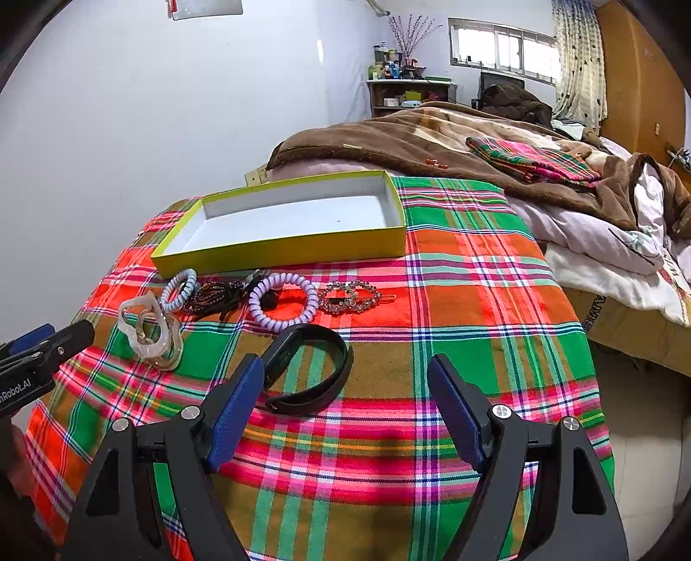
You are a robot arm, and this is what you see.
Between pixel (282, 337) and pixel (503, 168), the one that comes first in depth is pixel (282, 337).
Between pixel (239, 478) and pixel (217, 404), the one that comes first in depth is pixel (217, 404).
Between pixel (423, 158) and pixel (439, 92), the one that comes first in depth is pixel (423, 158).
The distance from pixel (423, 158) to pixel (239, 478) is 633 millimeters.
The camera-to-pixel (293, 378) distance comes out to 167 millimeters.
